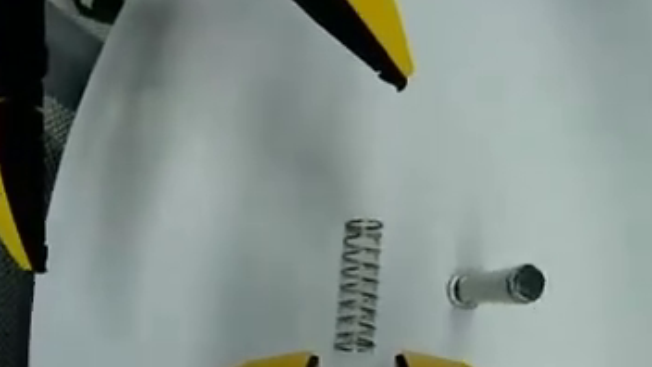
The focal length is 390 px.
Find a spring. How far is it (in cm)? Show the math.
Location: (362, 282)
Edge pixels: (353, 353), (364, 218)
Span in the image = √((364 − 353)² + (353 − 218)²) = 135 px
True span ≈ 5.5 cm
Depth = focal length × true span / span in the image = 390 × 5.5 / 135 = 15.9 cm
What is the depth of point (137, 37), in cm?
18.9
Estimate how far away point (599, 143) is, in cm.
17.5
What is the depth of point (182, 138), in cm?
17.1
